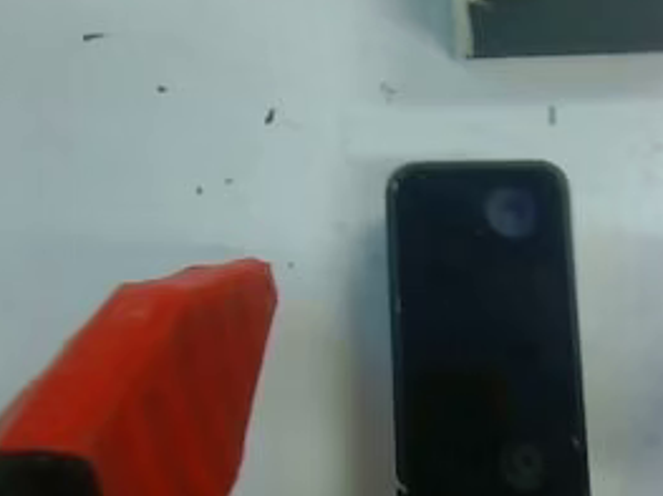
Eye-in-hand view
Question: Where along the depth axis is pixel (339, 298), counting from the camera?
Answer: It's about 12.6 cm away.

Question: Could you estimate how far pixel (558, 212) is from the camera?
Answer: The depth is 11.0 cm.

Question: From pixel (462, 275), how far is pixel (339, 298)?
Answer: Around 2.4 cm.

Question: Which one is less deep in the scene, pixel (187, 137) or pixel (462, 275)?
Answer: It looks like pixel (462, 275) is nearer.

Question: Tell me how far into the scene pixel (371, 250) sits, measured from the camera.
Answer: The camera is 12.7 cm from pixel (371, 250).

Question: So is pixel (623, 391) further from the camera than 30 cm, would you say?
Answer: no

